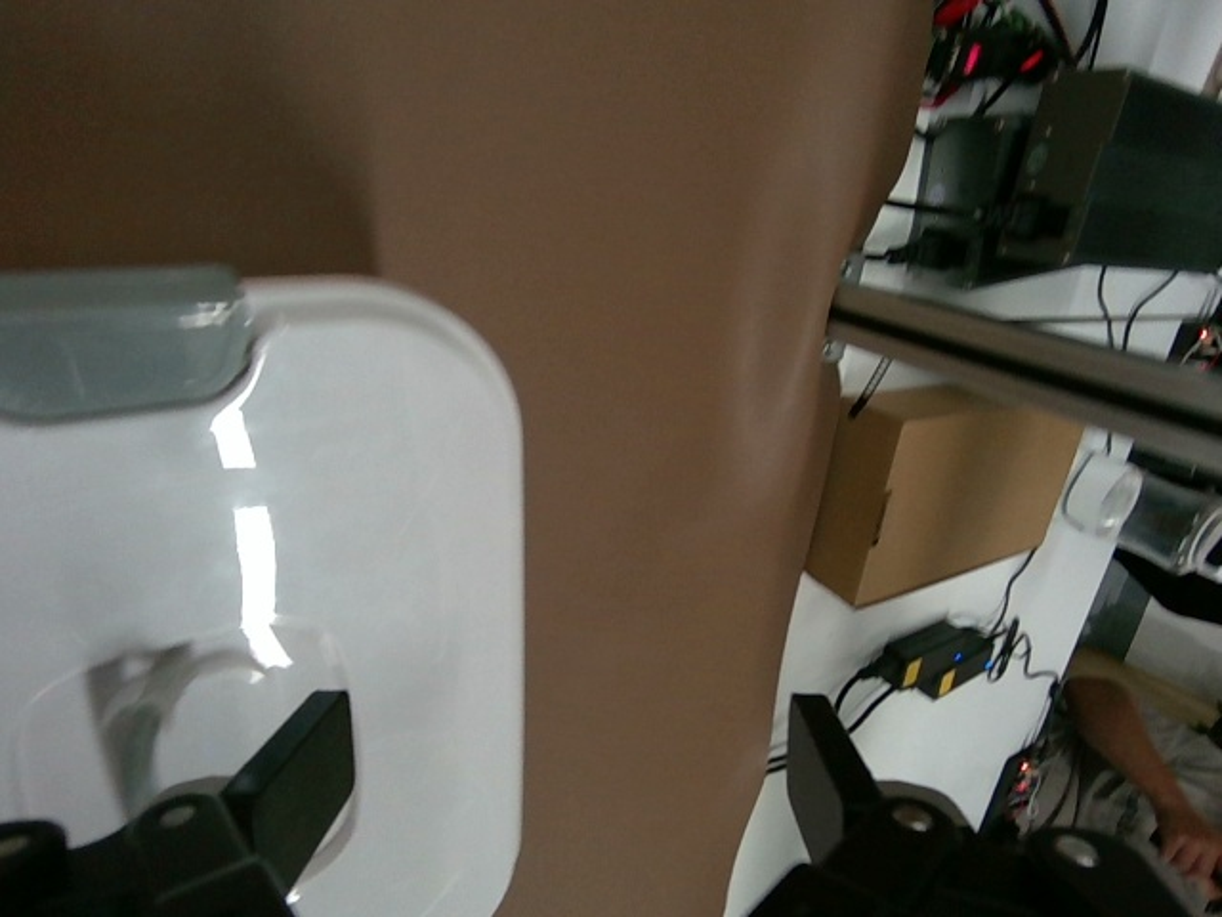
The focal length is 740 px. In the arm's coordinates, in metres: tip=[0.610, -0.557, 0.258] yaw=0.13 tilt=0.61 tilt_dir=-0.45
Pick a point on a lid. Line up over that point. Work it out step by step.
Lid: pixel (184, 639)
Going straight down, the gripper lands at: (401, 514)
Error right in the picture: about -0.077 m
Error up in the picture: about -0.029 m
Picture right, in the arm's axes = (cos(yaw), sin(yaw)) = (cos(0.13), sin(0.13)) = (0.992, 0.130)
Picture up, in the arm's axes = (-sin(yaw), cos(yaw)) = (-0.130, 0.992)
Move = error right * picture right + error up * picture up = -0.077 * (0.992, 0.130) + (-0.029) * (-0.130, 0.992) = (-0.073, -0.039) m
Goal = tip + move = (0.610, -0.557) + (-0.073, -0.039) = (0.537, -0.596) m
Distance to move = sqrt((-0.073)^2 + (-0.039)^2) = 0.083 m
Already lined up (within 0.02 m)? 0.083 >= 0.02, so no
